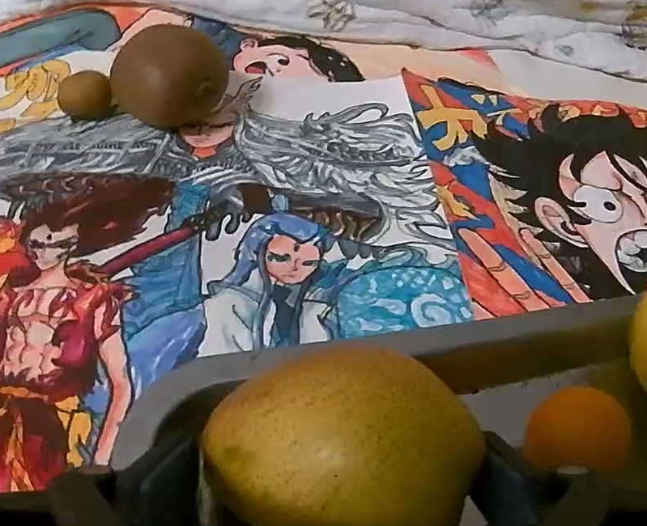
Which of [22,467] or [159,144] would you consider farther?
[159,144]

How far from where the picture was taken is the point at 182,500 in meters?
0.122

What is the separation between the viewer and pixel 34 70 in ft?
1.018

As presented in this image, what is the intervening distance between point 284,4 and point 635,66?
11.50 inches

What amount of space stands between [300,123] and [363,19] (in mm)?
120

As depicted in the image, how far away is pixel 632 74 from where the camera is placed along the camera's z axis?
17.12 inches

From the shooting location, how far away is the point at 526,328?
8.17 inches

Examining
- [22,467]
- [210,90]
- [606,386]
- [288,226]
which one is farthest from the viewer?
[210,90]

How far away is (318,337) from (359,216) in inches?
2.92

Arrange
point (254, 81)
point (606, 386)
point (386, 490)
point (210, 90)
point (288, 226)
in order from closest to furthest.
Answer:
point (386, 490) < point (606, 386) < point (288, 226) < point (210, 90) < point (254, 81)

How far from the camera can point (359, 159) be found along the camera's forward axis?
0.295m

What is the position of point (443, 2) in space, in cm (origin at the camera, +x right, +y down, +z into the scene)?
(8.4, -18.7, 39.4)

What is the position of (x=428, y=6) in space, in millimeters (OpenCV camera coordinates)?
(73, -182, 392)

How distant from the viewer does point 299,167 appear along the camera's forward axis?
0.932 ft

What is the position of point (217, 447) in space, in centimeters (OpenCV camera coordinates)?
(-2.5, 4.3, 13.6)

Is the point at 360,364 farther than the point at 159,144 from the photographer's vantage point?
No

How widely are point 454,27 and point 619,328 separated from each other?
10.74 inches

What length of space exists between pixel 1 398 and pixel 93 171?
0.129 m

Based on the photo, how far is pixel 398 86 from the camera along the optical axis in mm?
344

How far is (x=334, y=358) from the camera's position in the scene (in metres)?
0.143

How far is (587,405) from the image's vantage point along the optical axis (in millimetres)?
162

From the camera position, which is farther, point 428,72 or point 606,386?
point 428,72

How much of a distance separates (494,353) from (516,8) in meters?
0.315
